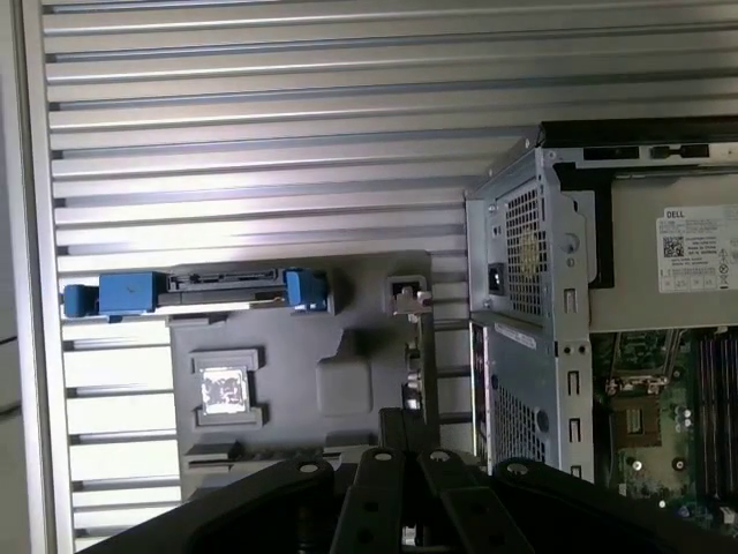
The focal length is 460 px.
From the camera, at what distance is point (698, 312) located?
0.739 ft

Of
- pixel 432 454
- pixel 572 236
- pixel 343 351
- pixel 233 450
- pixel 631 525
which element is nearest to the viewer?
pixel 631 525

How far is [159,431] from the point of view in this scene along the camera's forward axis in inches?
14.91

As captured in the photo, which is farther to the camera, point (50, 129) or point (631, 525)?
point (50, 129)

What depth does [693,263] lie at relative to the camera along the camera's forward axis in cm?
22.5

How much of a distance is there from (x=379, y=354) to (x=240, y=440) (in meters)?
0.134

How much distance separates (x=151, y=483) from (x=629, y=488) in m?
0.397

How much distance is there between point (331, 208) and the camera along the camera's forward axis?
378mm

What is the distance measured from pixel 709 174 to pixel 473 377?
21.3cm

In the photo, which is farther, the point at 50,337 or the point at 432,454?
the point at 50,337

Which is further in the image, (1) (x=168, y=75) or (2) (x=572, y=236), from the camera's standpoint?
(1) (x=168, y=75)

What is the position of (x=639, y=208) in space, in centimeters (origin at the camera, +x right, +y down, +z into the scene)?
(13.4, -3.7, 22.4)

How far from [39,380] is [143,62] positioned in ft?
0.915

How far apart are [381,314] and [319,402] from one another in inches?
5.64

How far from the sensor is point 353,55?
376mm

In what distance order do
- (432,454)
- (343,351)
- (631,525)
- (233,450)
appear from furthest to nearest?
(233,450) → (343,351) → (432,454) → (631,525)

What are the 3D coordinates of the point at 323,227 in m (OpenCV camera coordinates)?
(-0.038, -0.045, 0.378)

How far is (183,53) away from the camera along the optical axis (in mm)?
375

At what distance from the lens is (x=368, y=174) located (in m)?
0.378

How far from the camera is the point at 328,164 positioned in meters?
0.377

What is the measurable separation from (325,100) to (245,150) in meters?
0.079

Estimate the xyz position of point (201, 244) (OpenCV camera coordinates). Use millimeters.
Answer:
(-140, -32, 377)

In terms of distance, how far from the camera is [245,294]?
0.735ft
